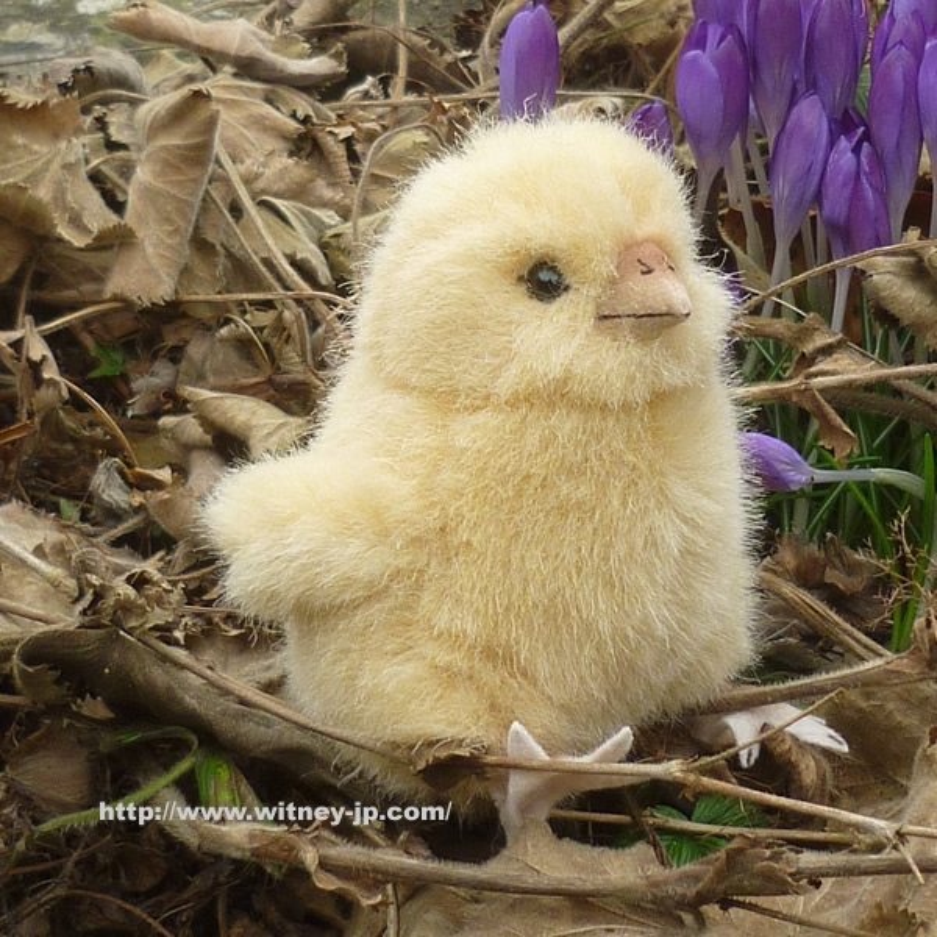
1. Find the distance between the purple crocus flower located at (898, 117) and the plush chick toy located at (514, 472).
14.2 cm
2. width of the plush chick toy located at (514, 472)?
9.2 cm
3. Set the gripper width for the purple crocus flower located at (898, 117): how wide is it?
1.1 cm
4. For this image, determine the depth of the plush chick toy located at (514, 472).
34.7 cm
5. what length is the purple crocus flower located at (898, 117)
4.7 cm
